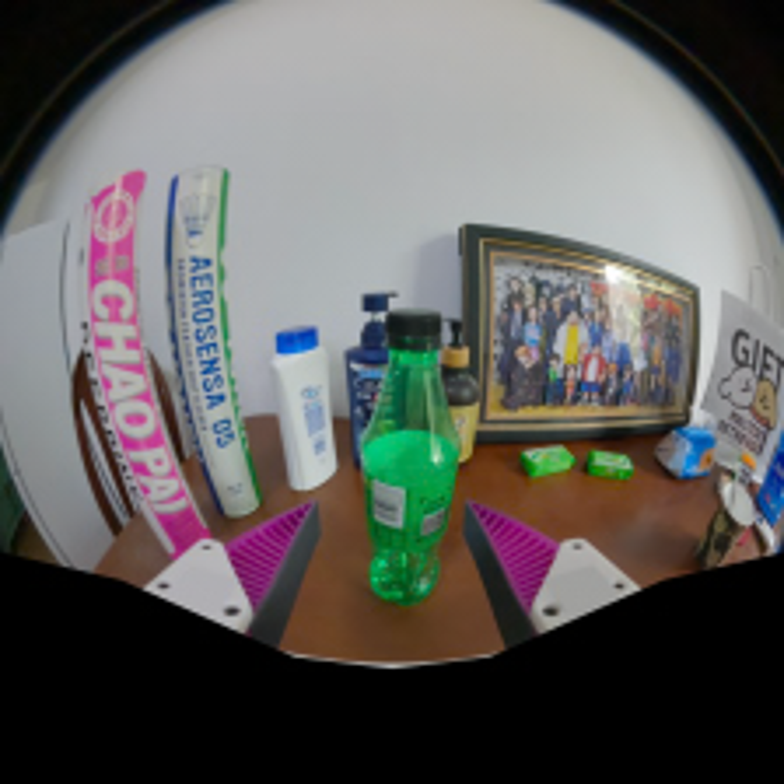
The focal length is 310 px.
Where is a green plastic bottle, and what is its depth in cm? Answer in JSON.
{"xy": [411, 442], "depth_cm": 16.8}
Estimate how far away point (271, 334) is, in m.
0.524
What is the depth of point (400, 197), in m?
0.439
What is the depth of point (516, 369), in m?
0.468
